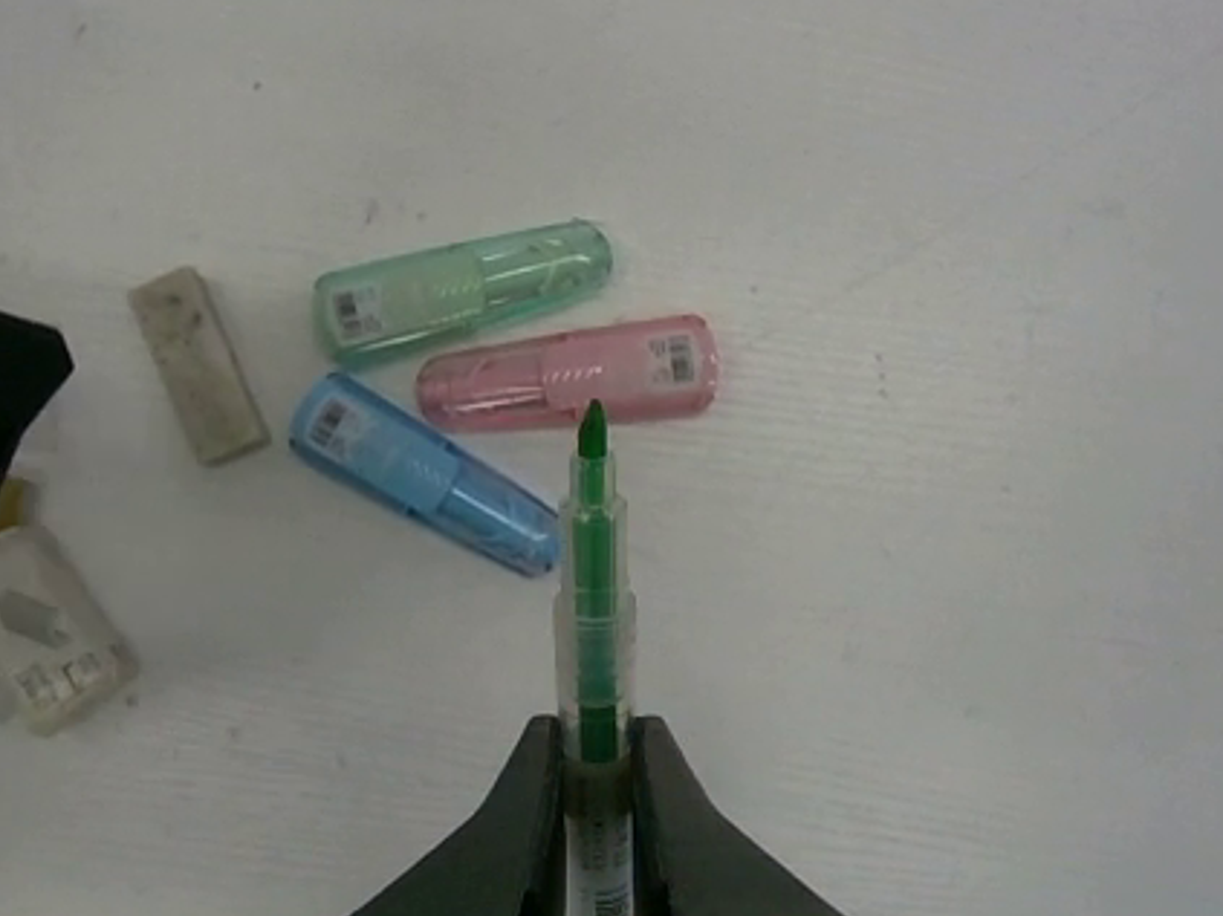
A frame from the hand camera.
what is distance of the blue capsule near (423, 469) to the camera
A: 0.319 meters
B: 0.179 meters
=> A
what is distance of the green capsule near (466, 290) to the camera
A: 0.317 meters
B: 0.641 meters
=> A
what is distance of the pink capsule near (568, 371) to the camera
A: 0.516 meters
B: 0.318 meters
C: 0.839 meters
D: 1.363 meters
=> B
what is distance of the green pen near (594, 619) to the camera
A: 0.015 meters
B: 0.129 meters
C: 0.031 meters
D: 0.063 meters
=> B
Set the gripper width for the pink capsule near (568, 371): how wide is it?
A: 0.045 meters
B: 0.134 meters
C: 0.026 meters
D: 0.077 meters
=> C
